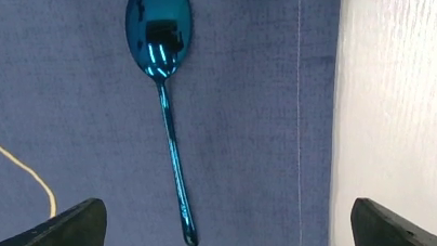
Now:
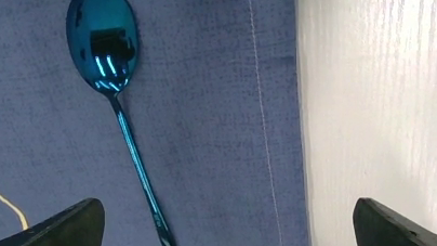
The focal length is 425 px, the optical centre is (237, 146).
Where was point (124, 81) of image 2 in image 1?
[172, 69]
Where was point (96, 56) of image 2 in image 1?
[149, 44]
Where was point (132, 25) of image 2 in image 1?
[187, 16]
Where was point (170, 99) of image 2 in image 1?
[213, 89]
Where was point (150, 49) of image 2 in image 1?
[201, 39]
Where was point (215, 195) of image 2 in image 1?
[243, 189]
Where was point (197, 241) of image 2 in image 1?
[219, 235]
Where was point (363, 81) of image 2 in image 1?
[396, 85]
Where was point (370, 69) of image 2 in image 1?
[403, 74]
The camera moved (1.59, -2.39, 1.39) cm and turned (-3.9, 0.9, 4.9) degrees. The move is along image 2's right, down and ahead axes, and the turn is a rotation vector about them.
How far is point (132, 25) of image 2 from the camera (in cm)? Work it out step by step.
Match in image 1: (187, 16)
Lens distortion: small
Without the rotation = (187, 16) rotated by (3.9, -0.9, -4.9) degrees = (167, -11)
Shift in y = -11 - 25 = -36 px
Pixels from centre = -11 - 146 = -157 px
Depth = (focal length * move down - pixels from centre * move ahead) / shift = (425 * (-2.39) - (-157) * 1.39) / (-36) = (-1015.75 - (-218.23)) / (-36) = -797.52 / (-36) = 22.2 cm
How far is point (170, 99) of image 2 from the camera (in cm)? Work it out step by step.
Match in image 1: (213, 89)
Lens distortion: small
Without the rotation = (213, 89) rotated by (3.9, -0.9, -4.9) degrees = (200, 62)
Shift in y = 62 - 99 = -37 px
Pixels from centre = 62 - 146 = -84 px
Depth = (focal length * move down - pixels from centre * move ahead) / shift = (425 * (-2.39) - (-84) * 1.39) / (-37) = (-1015.75 - (-116.76)) / (-37) = -898.99 / (-37) = 24.3 cm
